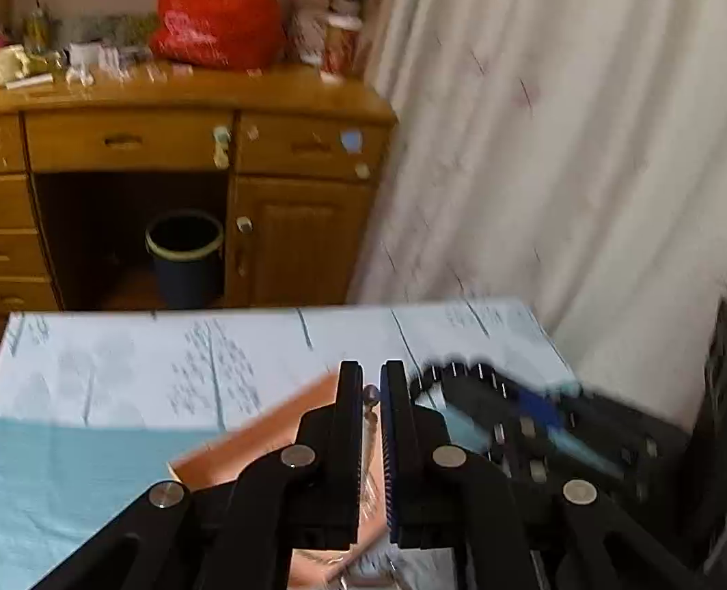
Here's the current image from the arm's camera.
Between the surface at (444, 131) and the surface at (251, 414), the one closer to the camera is the surface at (251, 414).
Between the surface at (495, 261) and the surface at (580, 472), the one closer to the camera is the surface at (580, 472).
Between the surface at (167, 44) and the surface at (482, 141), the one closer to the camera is the surface at (482, 141).
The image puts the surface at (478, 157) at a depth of 62.4 cm.
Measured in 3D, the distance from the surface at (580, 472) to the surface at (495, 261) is 58.2 cm.
